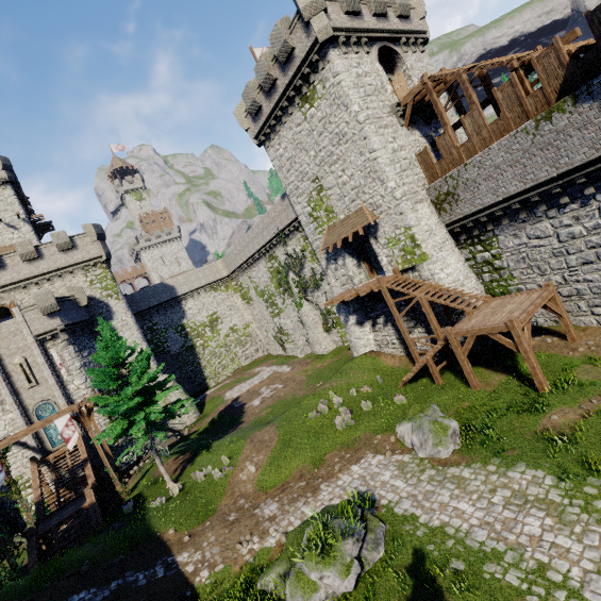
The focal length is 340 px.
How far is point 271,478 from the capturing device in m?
17.6

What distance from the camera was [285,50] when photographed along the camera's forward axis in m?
20.9

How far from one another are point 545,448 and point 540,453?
0.31 metres

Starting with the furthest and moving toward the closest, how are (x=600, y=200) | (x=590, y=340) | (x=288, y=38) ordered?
(x=288, y=38), (x=590, y=340), (x=600, y=200)

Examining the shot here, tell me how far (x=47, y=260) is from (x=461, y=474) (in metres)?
38.0

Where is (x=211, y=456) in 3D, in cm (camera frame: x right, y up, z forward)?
(-591, -1031, 2257)

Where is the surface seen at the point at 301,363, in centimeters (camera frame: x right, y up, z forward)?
(10, -670, 3660)

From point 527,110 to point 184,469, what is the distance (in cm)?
2766

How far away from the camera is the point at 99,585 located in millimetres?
13252

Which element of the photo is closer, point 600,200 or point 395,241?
point 600,200

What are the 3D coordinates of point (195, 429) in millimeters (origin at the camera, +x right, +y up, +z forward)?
(-9941, -12115, 32175)

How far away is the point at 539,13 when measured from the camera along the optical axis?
7944 cm

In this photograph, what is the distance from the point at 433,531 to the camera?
10553 millimetres

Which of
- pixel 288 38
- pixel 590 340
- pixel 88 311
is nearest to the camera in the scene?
pixel 590 340

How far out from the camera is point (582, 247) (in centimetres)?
1528

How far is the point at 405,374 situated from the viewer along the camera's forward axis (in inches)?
880

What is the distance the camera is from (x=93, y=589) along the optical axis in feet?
42.9

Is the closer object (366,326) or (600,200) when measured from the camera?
(600,200)

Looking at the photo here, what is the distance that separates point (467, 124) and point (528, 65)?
133 inches

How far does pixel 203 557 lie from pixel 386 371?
49.5 ft

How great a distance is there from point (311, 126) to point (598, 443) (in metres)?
22.0

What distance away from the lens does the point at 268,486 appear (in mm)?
17115
